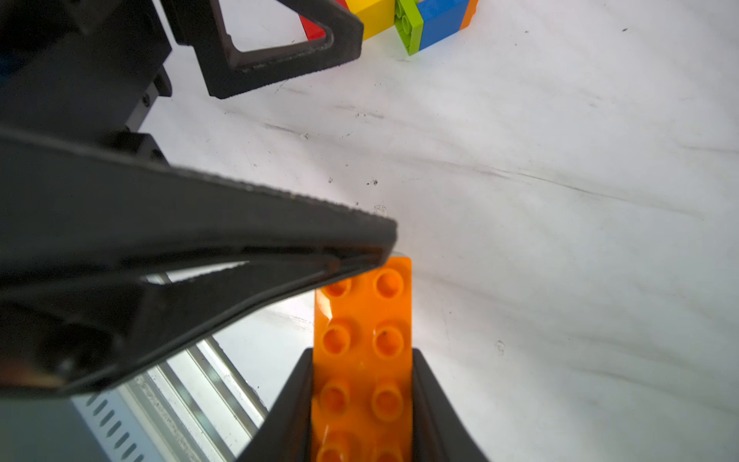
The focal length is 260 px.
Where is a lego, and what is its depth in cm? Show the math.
Position in the image: (363, 353)
Edge pixels: (313, 359), (412, 359)
Size in pixels = 412 − 313 = 99 px
Physical size ≈ 3.0 cm
Depth = focal length × physical size / size in pixels = 260 × 3.0 / 99 = 7.9 cm
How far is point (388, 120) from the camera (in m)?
0.23
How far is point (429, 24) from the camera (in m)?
0.20
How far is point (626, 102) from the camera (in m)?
0.21
